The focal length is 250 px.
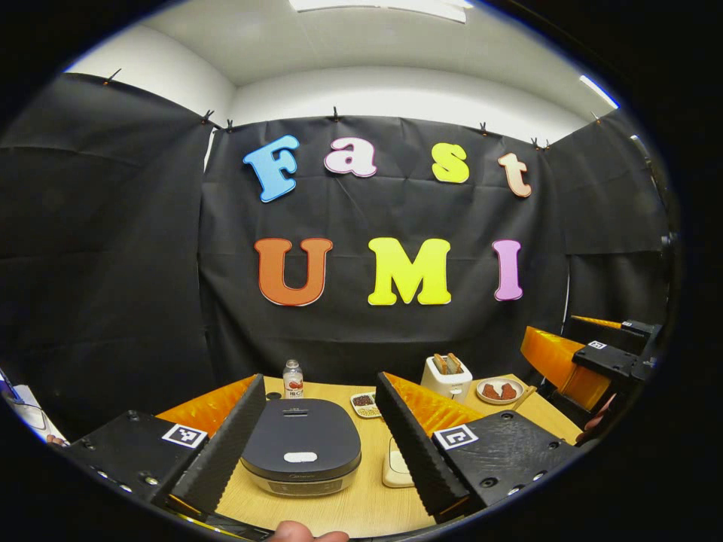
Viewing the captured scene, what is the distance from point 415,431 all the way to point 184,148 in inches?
46.05

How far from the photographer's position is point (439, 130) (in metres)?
0.921

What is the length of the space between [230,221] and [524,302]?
1.295 metres

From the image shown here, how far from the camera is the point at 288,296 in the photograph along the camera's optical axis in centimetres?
88.7

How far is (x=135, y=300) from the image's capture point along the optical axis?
0.541m

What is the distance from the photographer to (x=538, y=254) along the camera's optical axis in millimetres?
838

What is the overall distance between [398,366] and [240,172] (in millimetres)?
1154

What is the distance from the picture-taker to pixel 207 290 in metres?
0.862

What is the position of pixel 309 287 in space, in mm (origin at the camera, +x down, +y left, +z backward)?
(70, 198, -894)

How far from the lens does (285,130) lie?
0.896 metres

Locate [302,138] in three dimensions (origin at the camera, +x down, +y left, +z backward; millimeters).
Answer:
(-677, 245, -904)

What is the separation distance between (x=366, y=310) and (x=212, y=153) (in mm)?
1080

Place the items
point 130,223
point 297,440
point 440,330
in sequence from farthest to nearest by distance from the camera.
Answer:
point 440,330, point 130,223, point 297,440

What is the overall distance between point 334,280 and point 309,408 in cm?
57.6

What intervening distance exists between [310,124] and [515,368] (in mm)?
1516

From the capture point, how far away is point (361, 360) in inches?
34.38

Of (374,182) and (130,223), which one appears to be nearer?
(130,223)

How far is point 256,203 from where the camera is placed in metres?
0.894

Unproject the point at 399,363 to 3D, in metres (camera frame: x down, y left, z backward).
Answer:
(0.411, -0.159, -0.879)

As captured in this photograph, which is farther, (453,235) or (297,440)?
(453,235)

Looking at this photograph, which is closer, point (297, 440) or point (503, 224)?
point (297, 440)

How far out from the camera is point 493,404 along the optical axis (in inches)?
23.01

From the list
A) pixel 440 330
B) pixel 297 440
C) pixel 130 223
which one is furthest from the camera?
pixel 440 330
